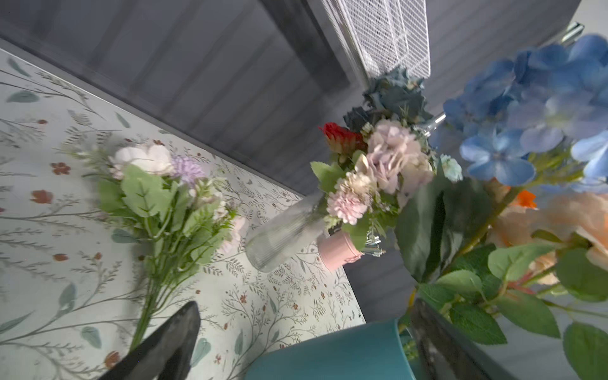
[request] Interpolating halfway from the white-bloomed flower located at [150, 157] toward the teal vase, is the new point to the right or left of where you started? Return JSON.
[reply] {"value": "right"}
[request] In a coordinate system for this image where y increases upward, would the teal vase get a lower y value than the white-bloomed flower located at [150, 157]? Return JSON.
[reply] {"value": "yes"}
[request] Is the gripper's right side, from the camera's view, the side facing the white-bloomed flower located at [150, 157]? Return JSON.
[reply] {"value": "no"}
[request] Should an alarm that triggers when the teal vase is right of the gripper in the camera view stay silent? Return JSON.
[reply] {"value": "no"}
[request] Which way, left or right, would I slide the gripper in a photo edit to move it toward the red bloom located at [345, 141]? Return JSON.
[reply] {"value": "right"}
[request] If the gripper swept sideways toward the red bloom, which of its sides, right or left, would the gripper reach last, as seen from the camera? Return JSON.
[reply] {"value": "right"}
